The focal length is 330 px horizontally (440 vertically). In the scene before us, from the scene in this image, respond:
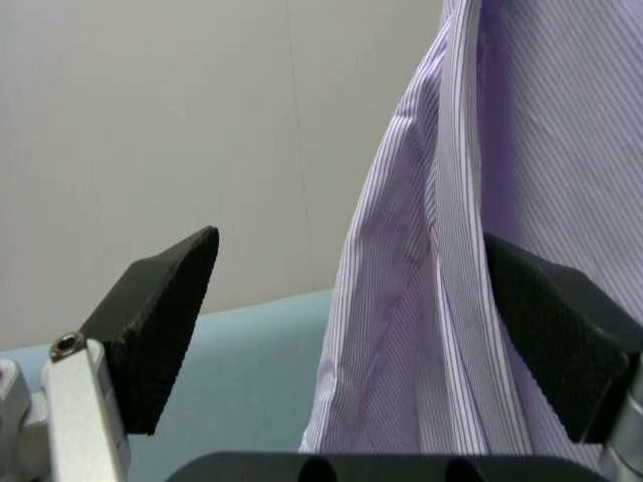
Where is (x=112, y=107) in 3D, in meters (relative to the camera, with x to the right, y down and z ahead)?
(-0.391, -0.191, 0.606)

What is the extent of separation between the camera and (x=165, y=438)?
514mm

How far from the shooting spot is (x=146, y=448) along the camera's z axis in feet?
1.679

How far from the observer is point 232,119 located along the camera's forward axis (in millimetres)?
645

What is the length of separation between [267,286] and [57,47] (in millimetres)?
512

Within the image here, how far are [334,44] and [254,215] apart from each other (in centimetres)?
31.5

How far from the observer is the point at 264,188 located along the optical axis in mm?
656

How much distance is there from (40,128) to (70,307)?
0.833ft

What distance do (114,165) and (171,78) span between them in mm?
165

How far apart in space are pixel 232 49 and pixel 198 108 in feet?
0.373

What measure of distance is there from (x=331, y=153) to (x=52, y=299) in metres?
0.570

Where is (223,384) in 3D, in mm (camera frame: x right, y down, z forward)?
(-155, 172, 525)

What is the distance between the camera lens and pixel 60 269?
59.7cm

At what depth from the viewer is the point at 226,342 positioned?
1.742 feet

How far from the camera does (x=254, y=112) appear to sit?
25.69 inches

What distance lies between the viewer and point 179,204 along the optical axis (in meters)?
0.629

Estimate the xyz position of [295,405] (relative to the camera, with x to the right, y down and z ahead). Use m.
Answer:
(-0.039, 0.204, 0.543)

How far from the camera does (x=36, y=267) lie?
1.936 ft
